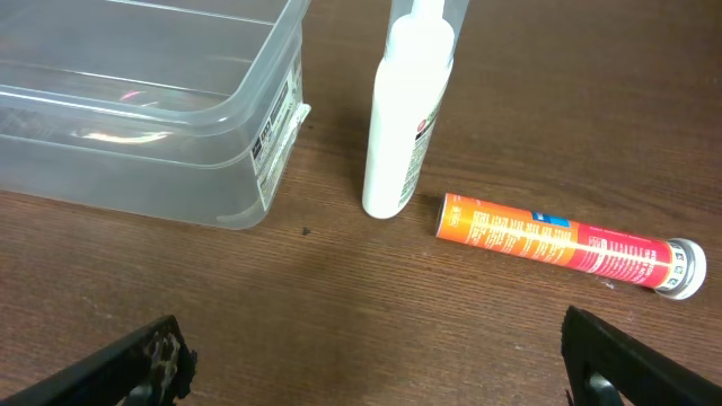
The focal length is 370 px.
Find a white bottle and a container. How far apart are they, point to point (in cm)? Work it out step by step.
White bottle: at (417, 62), depth ≈ 14.9 cm
Container: at (658, 264), depth ≈ 19.1 cm
Difference in the image plane ≈ 16.2 cm
Depth difference = 19.1 - 14.9 = 4.2 cm
Total distance = √(difference in the image plane² + depth difference²) = √(16.2² + 4.2²) = 16.7 cm
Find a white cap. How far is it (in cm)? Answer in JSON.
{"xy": [693, 281], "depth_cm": 18.9}
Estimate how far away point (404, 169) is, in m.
0.191
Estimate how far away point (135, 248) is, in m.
0.215
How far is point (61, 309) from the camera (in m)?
0.193
